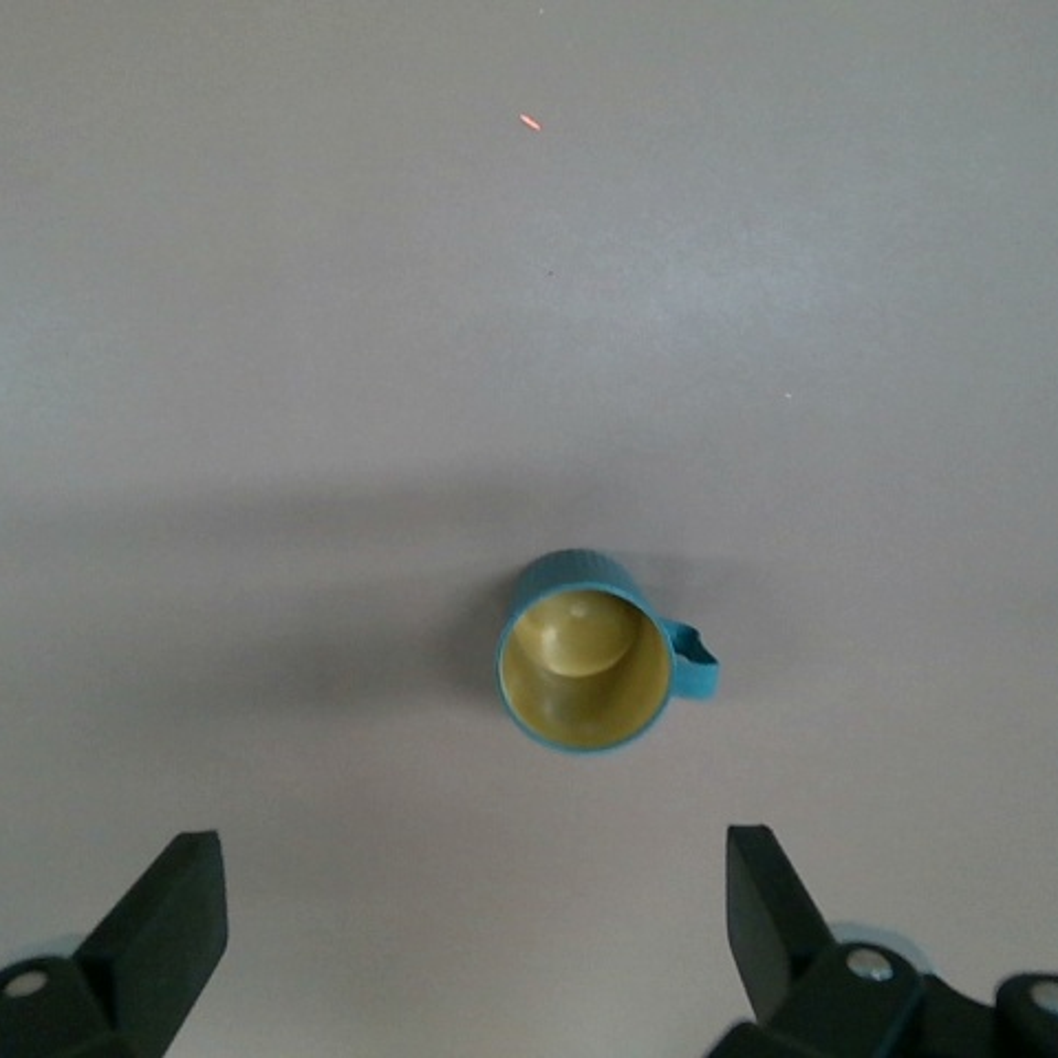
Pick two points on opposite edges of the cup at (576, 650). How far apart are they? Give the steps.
Actual size: about 8.8 cm
Edges: (515, 598), (655, 718)
Size in the image = sqrt((655 - 515)^2 + (718 - 598)^2) = 184 px
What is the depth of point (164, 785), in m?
0.500
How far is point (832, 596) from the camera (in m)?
0.470
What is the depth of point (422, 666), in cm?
48.3
